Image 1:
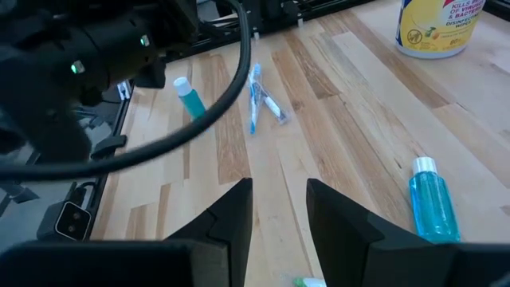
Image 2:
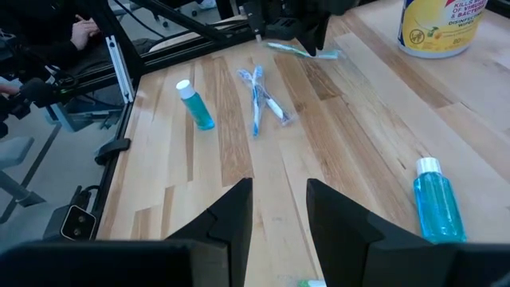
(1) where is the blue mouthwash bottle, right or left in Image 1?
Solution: Right
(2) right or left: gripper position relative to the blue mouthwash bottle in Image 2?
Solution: Left
